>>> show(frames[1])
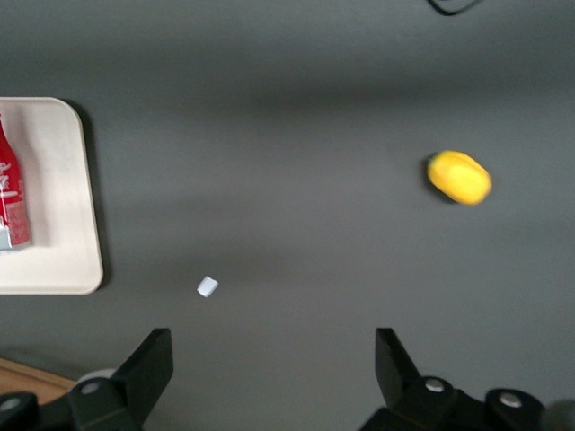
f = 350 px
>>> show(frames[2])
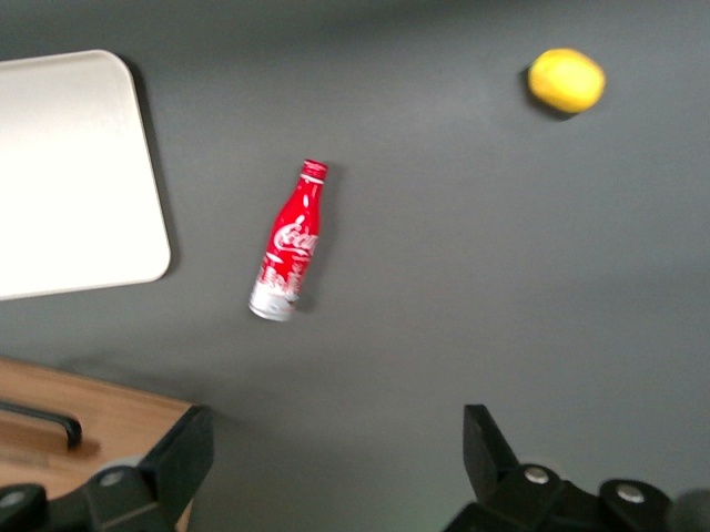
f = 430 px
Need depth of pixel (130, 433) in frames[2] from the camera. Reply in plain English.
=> Pixel (130, 433) in frames[2] sits 483 mm from the camera.
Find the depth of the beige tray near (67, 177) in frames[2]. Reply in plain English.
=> The camera is separated from the beige tray near (67, 177) in frames[2] by 506 mm.
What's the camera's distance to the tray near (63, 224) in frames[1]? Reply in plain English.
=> The estimated depth of the tray near (63, 224) in frames[1] from the camera is 472 mm.
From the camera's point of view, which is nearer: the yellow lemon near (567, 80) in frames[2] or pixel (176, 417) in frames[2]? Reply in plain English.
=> From the camera's viewpoint, the closer of the yellow lemon near (567, 80) in frames[2] and pixel (176, 417) in frames[2] is the yellow lemon near (567, 80) in frames[2].
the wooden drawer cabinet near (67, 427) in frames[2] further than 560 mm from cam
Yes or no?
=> No
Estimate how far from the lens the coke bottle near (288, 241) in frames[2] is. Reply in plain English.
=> From where the picture was taken, the coke bottle near (288, 241) in frames[2] is about 478 mm away.
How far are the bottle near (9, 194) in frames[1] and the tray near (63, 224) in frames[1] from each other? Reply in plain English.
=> The straight-line distance between the bottle near (9, 194) in frames[1] and the tray near (63, 224) in frames[1] is 72 mm.
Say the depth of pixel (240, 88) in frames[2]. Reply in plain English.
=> The distance between the lens and pixel (240, 88) in frames[2] is 489 mm.
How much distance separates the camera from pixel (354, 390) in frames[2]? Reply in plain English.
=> Pixel (354, 390) in frames[2] appears at a camera distance of 564 mm.
